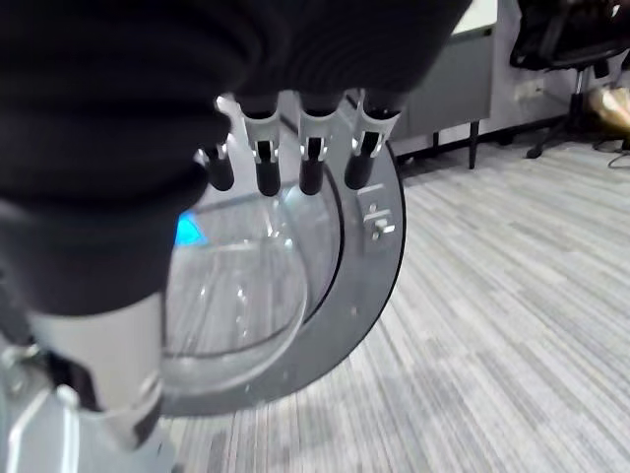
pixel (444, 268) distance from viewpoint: 36.3in
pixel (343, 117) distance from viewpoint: 8.7in
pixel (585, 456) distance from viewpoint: 17.3in
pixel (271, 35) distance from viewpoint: 2.4in
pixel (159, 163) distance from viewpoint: 2.4in
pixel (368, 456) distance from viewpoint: 20.3in
